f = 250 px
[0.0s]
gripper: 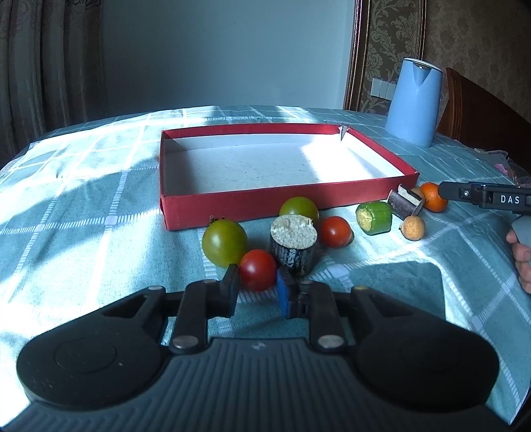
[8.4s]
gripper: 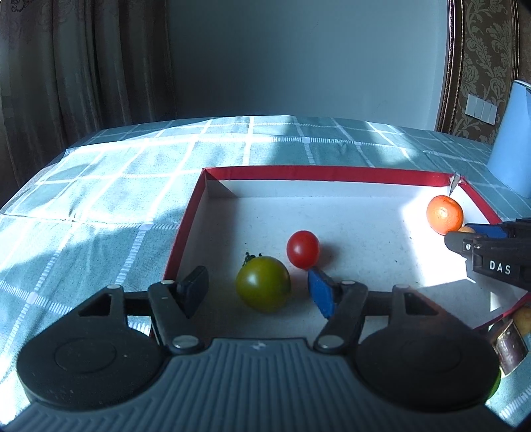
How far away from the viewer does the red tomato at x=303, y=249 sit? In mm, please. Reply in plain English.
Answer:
Estimated at 173mm.
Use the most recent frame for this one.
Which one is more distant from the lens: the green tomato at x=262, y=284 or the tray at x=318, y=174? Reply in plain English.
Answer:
I think the tray.
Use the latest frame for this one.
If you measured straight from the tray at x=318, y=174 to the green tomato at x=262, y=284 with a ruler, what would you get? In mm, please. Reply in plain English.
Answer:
Around 154mm.
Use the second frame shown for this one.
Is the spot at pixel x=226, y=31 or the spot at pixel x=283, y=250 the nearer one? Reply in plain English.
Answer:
The spot at pixel x=283, y=250 is in front.
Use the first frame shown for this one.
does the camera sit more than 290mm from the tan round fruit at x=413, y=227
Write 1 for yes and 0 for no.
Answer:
0
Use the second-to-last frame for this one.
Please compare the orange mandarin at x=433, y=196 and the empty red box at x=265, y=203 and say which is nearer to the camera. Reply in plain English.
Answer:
Closer: the empty red box
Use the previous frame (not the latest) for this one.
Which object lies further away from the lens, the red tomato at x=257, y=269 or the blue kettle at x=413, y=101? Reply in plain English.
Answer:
Looks like the blue kettle.
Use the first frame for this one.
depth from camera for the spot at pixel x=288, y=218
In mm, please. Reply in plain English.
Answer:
The camera is 175mm from the spot at pixel x=288, y=218.
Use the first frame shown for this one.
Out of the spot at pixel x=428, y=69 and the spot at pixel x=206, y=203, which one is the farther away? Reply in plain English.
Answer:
I think the spot at pixel x=428, y=69.
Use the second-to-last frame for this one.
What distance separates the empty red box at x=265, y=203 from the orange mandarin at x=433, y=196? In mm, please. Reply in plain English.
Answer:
220mm
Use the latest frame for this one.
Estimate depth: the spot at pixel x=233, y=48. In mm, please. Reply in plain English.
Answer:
I'd say 924mm.
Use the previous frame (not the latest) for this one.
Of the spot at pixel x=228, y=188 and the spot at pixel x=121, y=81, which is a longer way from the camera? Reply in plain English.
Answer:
The spot at pixel x=121, y=81.
